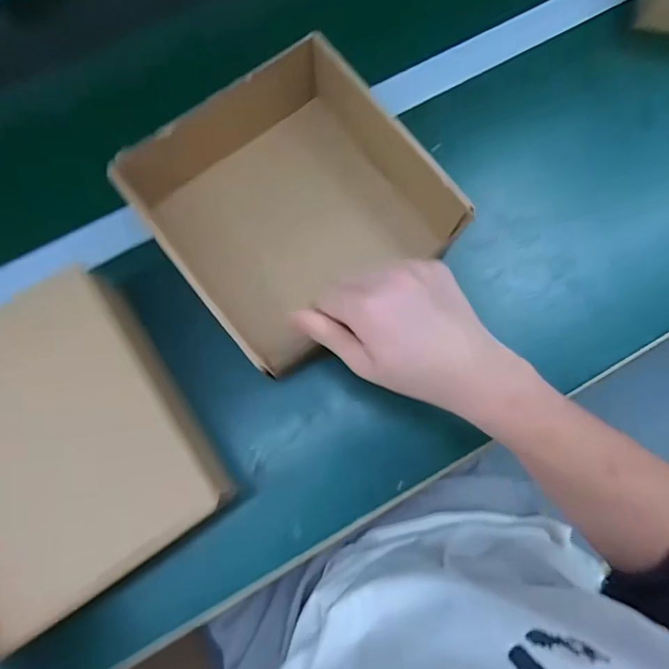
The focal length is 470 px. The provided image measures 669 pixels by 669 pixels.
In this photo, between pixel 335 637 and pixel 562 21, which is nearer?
pixel 335 637

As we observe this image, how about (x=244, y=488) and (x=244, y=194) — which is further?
(x=244, y=194)

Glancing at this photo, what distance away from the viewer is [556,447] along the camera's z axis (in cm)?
29.9

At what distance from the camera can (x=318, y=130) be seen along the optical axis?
16.53 inches

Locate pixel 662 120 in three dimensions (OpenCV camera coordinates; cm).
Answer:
(31.9, -20.9, 45.9)

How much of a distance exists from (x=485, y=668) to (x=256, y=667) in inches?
12.89

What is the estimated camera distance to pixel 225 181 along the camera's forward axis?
41.1 cm

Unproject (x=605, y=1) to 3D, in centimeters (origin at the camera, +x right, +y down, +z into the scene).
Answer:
(27.6, -33.9, 48.0)

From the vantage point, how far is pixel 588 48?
48.0cm

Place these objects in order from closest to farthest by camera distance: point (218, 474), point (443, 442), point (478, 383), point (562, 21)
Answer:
point (478, 383), point (218, 474), point (443, 442), point (562, 21)

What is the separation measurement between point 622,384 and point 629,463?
1.065 meters

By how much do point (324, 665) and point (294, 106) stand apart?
1.507 feet

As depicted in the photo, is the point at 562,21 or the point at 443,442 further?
the point at 562,21

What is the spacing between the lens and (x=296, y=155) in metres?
0.425

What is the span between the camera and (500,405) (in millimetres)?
301

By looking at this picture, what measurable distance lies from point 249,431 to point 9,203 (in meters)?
0.514

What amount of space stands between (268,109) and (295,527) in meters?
0.342

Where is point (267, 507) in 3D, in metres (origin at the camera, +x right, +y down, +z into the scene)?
(-0.054, 0.139, 0.377)

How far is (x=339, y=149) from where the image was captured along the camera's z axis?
427mm

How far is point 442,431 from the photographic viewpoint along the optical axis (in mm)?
412

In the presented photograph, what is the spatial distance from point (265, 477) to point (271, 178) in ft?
0.852

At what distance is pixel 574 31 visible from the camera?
0.472m

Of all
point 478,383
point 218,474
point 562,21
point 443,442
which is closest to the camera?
point 478,383
